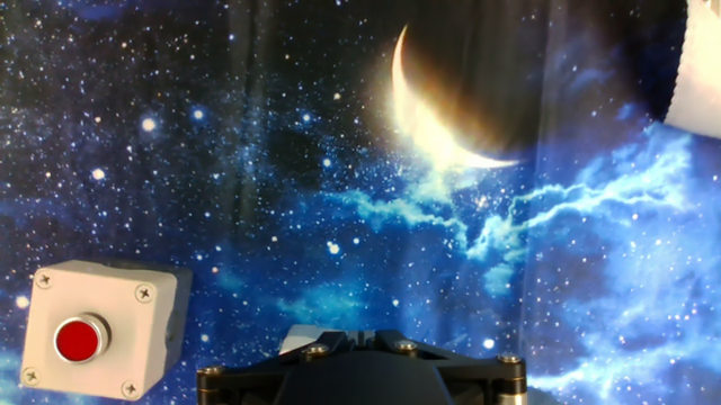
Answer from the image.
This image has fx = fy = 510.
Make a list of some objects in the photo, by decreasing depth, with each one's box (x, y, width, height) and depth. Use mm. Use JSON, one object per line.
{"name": "white plastic object", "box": [279, 324, 96, 32], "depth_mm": 378}
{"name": "white box with red button", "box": [20, 260, 172, 140], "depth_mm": 312}

